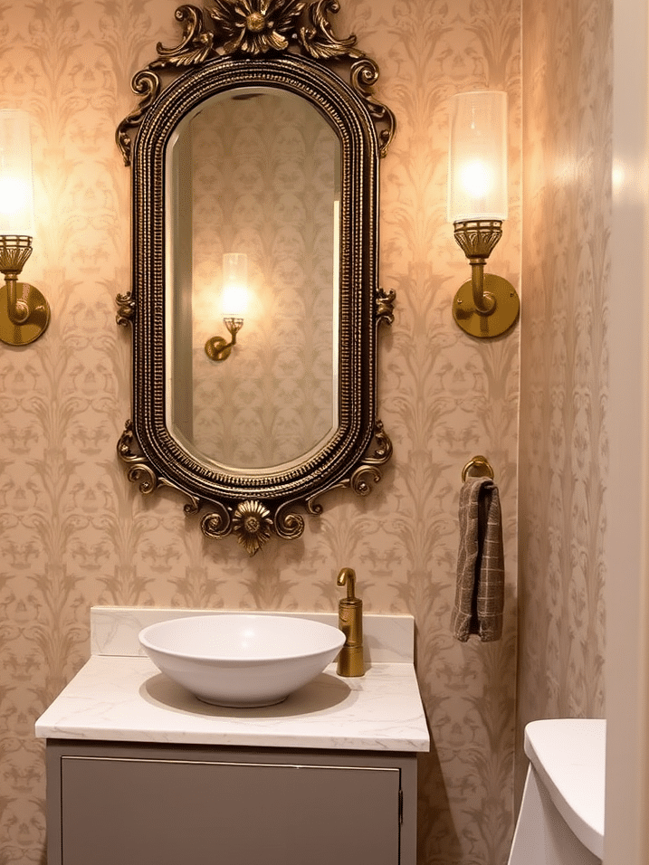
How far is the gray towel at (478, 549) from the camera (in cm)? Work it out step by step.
Edge pixels: (485, 477), (476, 635)
True size: about 32.5 cm
Size in pixels = sqrt((485 - 476)^2 + (635 - 477)^2) = 158 px
Focal length: about 1160 px
Distance = focal length * true size / size in pixels = 1160 * 32.5 / 158 = 238.6 cm
